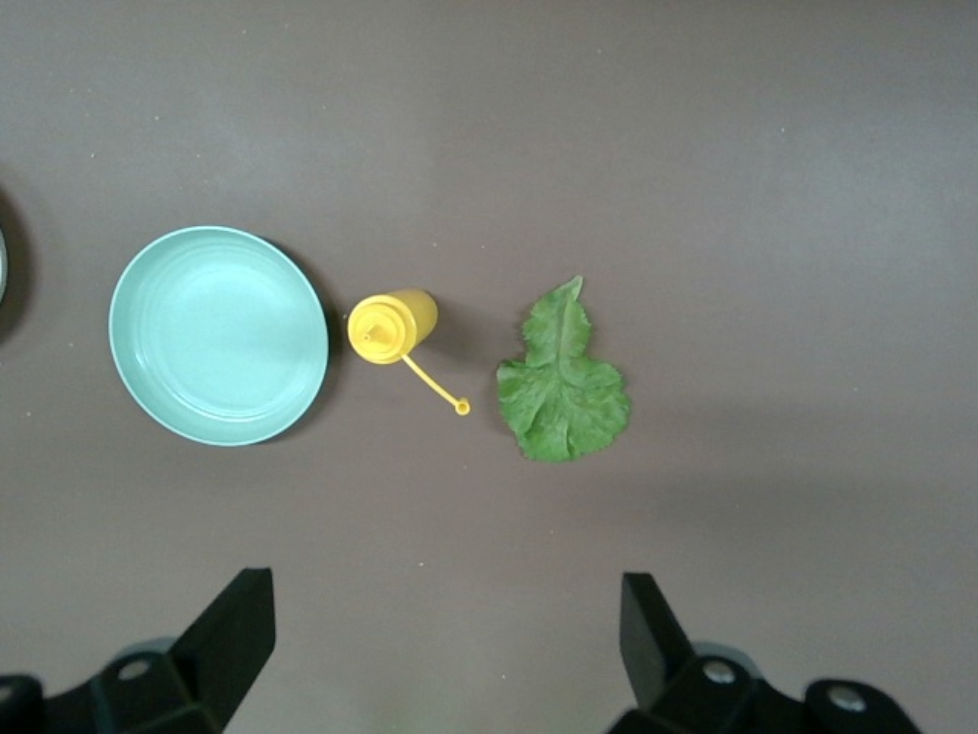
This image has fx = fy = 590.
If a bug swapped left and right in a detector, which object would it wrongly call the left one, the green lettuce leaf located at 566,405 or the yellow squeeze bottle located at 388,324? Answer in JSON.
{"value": "the green lettuce leaf"}
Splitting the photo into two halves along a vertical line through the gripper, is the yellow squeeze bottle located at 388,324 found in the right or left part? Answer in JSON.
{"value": "left"}
